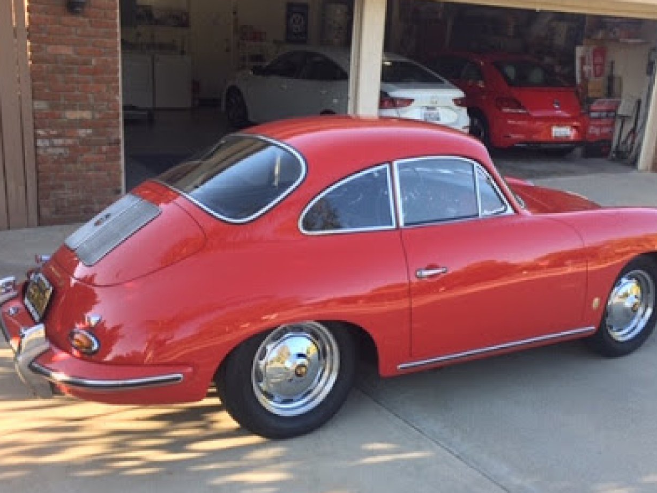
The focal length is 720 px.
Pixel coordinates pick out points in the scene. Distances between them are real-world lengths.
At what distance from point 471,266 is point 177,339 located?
161 cm

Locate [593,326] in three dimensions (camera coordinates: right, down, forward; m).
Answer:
(1.65, 0.50, 4.46)

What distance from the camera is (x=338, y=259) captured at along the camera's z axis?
3529 millimetres

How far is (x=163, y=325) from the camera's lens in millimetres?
3165

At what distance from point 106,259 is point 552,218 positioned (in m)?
2.54

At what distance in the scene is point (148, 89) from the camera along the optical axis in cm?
1479

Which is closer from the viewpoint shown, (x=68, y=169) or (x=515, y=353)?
(x=515, y=353)

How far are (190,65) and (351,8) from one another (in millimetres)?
3969

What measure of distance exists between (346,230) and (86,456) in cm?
164

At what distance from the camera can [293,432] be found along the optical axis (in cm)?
362

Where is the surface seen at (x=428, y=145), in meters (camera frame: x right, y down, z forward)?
(0.56, -0.56, 3.99)

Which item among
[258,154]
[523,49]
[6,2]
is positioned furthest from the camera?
[523,49]

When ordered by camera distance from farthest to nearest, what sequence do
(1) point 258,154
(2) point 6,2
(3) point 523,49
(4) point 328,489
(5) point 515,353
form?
(3) point 523,49 > (2) point 6,2 > (5) point 515,353 > (1) point 258,154 > (4) point 328,489

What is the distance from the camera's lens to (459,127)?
1032 centimetres

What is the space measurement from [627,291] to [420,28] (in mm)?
12868

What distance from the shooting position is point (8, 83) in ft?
20.8

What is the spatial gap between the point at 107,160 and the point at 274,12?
10.6m

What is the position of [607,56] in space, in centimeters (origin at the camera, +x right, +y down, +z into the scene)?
(473, -322, 1219)

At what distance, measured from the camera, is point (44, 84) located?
6.48 meters

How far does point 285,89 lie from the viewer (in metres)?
11.5

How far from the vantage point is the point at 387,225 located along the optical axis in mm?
3731

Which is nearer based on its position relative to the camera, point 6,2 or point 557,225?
point 557,225

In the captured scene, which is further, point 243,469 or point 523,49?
point 523,49
